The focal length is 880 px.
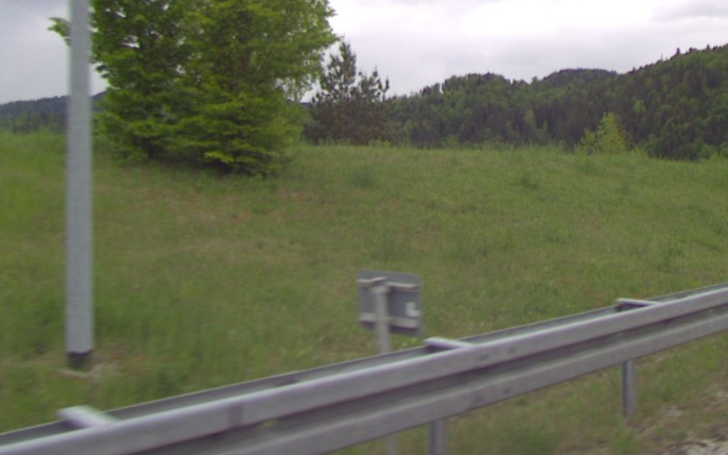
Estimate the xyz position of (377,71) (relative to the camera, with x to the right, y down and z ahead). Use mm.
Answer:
(498, -5314, 30874)

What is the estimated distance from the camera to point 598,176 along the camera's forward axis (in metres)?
22.2

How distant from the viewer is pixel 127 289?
27.8 feet

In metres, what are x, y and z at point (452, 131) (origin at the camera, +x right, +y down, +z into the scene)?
(2.53, -2.64, 24.92)

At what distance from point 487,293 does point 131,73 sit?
25.4 ft

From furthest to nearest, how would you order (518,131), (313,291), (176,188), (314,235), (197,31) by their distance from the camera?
1. (518,131)
2. (197,31)
3. (176,188)
4. (314,235)
5. (313,291)

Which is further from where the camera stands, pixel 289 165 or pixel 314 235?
pixel 289 165

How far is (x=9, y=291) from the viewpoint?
7989mm

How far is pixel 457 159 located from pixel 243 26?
7.20 meters

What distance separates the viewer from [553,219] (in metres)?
14.9

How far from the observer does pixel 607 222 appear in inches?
669

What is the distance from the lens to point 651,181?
923 inches

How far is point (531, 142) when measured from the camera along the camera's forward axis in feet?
80.2

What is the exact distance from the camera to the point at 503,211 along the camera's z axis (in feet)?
53.2

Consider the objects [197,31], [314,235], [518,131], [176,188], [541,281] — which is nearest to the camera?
[541,281]

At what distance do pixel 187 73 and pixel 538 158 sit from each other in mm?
10870

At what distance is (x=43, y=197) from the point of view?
38.5ft

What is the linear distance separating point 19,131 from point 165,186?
4.02 metres

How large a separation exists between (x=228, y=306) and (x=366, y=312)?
4.64ft

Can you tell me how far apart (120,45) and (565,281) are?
27.3ft

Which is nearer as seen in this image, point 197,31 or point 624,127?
point 197,31

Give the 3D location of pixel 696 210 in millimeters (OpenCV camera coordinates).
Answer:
(7572, -365, 19660)

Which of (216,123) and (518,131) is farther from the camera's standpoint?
(518,131)
